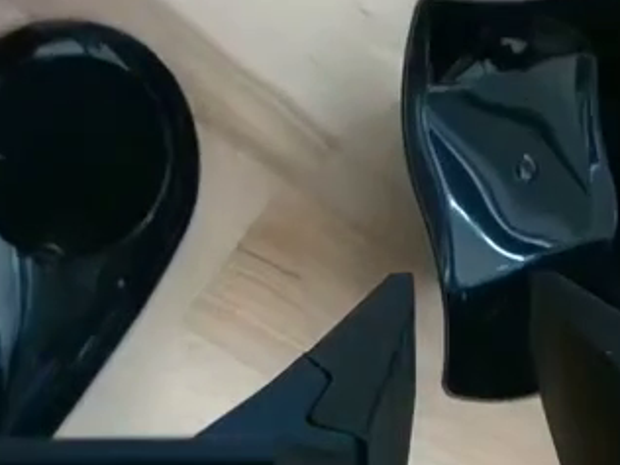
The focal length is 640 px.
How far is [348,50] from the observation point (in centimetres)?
14.8

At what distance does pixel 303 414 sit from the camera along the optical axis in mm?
63

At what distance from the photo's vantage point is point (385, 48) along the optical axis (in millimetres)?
150

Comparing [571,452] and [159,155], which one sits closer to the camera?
[571,452]

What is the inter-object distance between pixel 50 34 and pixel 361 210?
74mm

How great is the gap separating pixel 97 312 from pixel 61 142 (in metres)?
0.033

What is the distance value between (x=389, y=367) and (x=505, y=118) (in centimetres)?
7.7

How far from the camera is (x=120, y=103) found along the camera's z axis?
13.3 cm

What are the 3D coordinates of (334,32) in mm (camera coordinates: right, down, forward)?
(6, -46, 147)

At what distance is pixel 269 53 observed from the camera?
146 millimetres

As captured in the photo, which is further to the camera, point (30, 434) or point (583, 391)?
point (30, 434)

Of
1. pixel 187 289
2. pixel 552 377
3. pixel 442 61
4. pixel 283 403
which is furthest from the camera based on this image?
pixel 187 289

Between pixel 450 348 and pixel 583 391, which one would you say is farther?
pixel 450 348

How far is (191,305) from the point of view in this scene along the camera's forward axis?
0.499 ft

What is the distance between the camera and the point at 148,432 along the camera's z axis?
6.12 inches

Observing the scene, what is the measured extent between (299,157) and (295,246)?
0.021 m

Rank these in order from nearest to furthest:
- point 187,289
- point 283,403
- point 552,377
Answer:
1. point 283,403
2. point 552,377
3. point 187,289

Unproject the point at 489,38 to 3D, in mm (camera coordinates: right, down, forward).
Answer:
(36, -39, 124)

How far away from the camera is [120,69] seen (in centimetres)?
13.3

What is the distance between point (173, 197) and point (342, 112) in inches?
1.70

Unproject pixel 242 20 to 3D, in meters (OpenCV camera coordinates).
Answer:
(-0.014, -0.047, 0.143)

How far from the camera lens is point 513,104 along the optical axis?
0.131 meters

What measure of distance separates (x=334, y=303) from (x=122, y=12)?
3.13 inches
